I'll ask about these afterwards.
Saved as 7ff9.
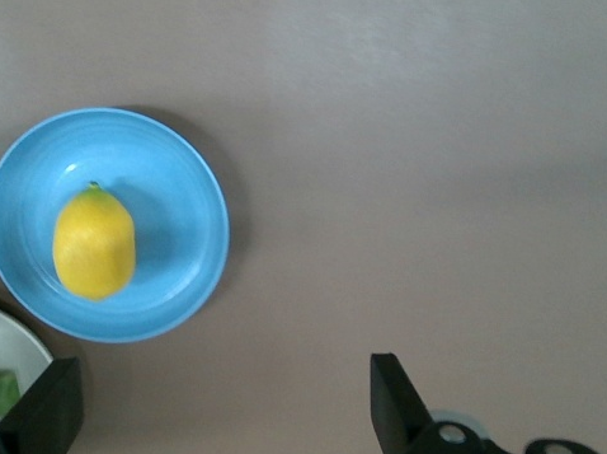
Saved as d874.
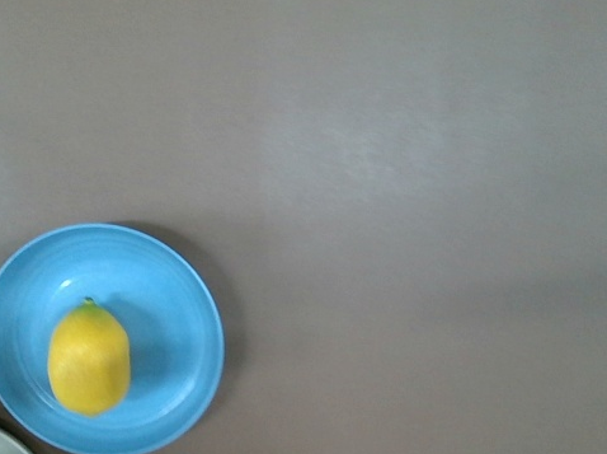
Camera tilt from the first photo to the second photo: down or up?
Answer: Up.
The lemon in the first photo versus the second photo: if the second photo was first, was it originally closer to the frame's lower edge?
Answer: Yes.
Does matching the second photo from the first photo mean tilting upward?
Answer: Yes.
